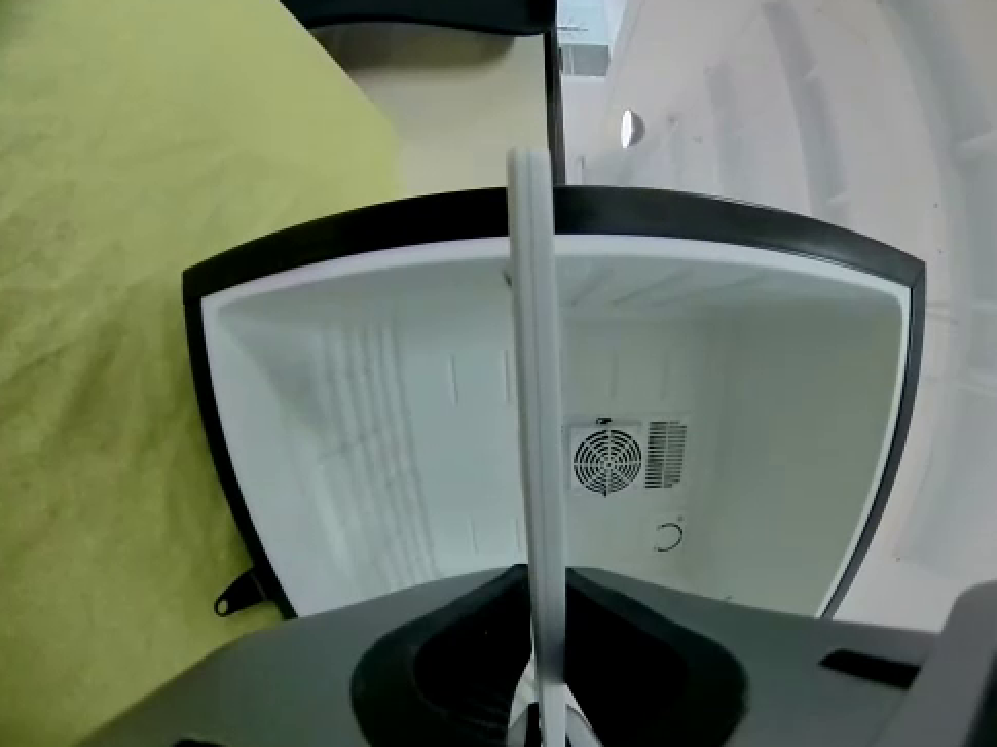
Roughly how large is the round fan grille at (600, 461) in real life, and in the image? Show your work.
True size ~ 8.1 cm
Endpoints: (574, 461), (640, 461)
Size in the image = 640 - 574 = 66 px
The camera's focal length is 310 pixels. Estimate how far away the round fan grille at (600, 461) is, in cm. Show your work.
Depth = focal length * true size / size in the image = 310 * 8.1 / 66 = 38.0 cm
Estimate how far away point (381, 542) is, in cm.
28.5
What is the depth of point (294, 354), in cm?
18.3
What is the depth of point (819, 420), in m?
0.196
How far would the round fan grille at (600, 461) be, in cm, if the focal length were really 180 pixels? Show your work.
Depth = focal length * true size / size in the image = 180 * 8.1 / 66 = 22.1 cm
